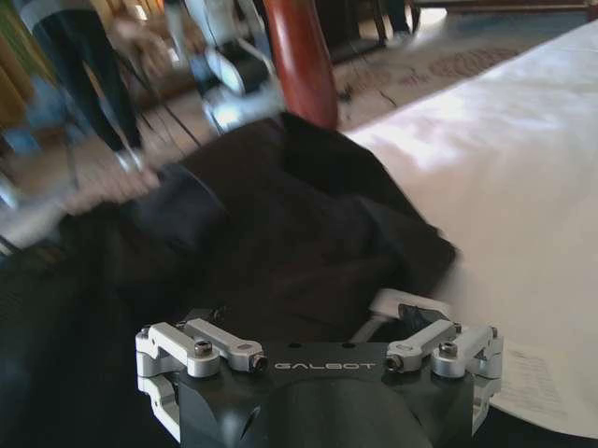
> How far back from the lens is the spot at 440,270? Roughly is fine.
approx. 27 centimetres
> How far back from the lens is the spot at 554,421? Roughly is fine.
approx. 19 centimetres
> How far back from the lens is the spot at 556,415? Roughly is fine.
approx. 20 centimetres
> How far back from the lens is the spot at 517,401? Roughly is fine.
approx. 21 centimetres
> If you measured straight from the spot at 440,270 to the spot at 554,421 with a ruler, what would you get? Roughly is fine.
approx. 11 centimetres
